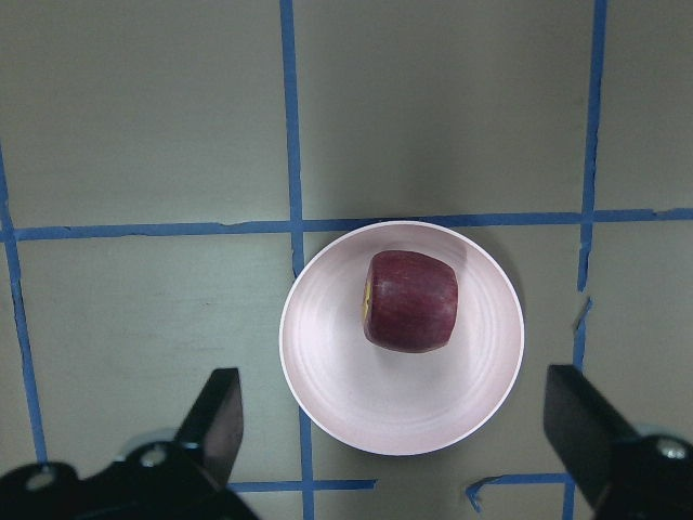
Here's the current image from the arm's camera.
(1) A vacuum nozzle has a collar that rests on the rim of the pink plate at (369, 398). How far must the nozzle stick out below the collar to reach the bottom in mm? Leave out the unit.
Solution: 24
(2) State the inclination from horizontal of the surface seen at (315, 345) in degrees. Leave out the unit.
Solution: 16
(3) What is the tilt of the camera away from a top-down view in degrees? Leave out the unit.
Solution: 11
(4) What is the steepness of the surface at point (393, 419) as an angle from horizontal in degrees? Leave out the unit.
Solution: 24
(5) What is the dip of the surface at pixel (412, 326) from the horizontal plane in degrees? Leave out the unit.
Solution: 11
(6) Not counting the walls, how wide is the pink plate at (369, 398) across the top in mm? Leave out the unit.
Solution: 189
